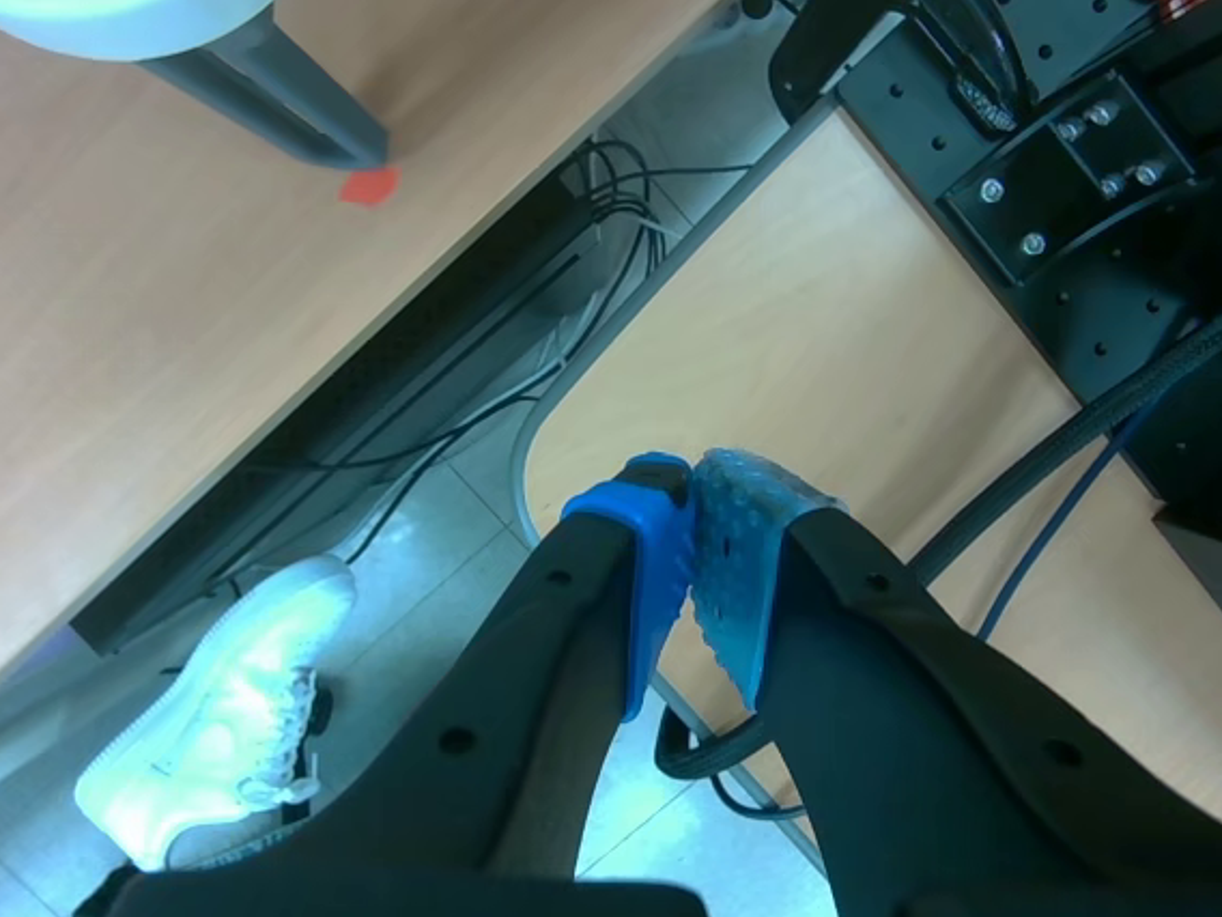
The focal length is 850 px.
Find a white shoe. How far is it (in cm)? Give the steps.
Position in the image: (209, 754)
Opposite edges: (132, 858), (348, 615)
Size in the image = √((348 − 132)² + (858 − 615)²) = 325 px
Real size ≈ 25.7 cm
Depth = focal length × real size / size in the image = 850 × 25.7 / 325 = 67.2 cm
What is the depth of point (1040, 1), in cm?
36.6
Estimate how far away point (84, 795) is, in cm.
69.3
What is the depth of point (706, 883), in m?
1.232
